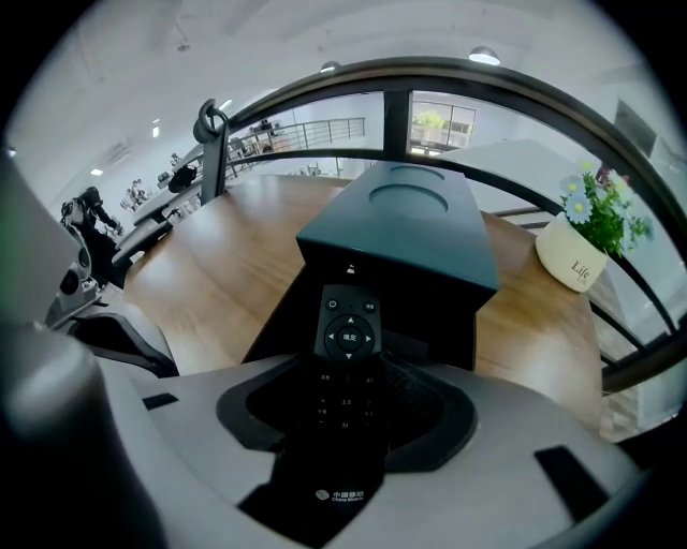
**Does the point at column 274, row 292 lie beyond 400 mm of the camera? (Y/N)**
N.

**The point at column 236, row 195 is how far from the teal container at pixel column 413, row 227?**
About 524 mm.

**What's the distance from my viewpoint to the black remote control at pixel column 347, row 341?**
About 99 mm.

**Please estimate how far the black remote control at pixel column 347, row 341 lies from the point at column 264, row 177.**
About 622 mm.

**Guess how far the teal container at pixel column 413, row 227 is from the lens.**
About 116 mm.

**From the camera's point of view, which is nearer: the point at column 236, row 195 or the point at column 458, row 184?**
The point at column 458, row 184.

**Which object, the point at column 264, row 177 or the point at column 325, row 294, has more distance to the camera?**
The point at column 264, row 177.

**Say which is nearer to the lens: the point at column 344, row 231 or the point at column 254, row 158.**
The point at column 344, row 231.

